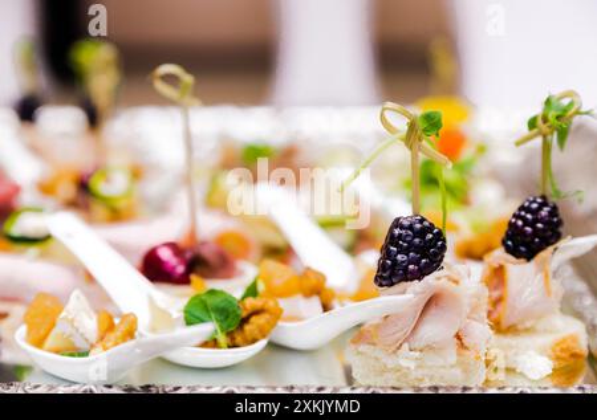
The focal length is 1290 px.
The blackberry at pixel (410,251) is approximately 20 millimetres in width.
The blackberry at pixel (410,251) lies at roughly 423 millimetres from the camera.
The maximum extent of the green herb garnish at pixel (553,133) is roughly 37 millimetres.
